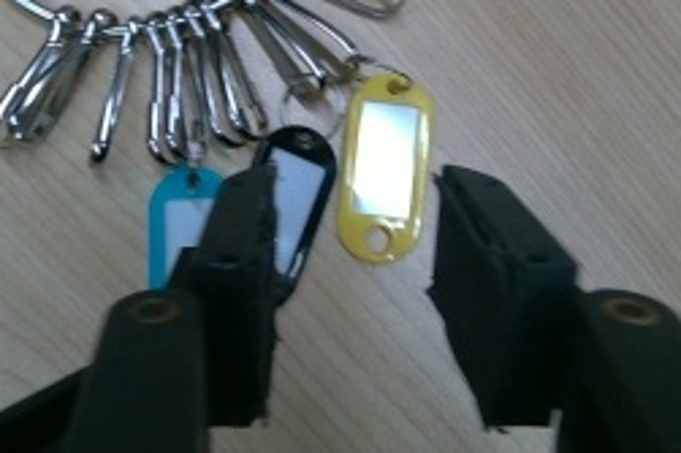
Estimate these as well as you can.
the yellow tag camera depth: 15.0cm
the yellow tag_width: 2.1cm
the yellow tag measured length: 4.7cm
